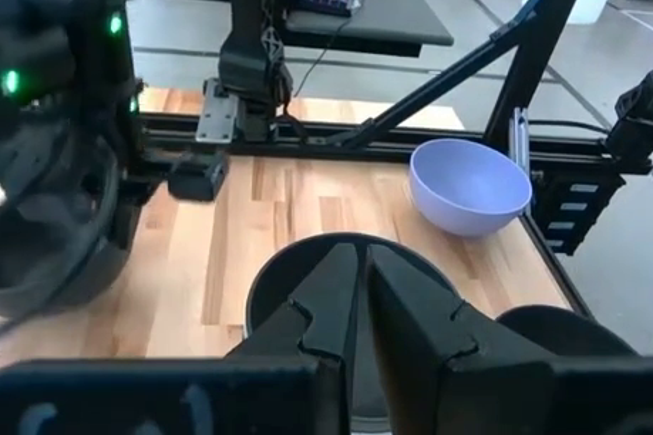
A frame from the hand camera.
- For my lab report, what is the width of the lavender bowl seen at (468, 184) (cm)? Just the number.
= 14.8
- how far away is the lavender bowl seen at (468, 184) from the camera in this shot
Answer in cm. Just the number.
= 62.2
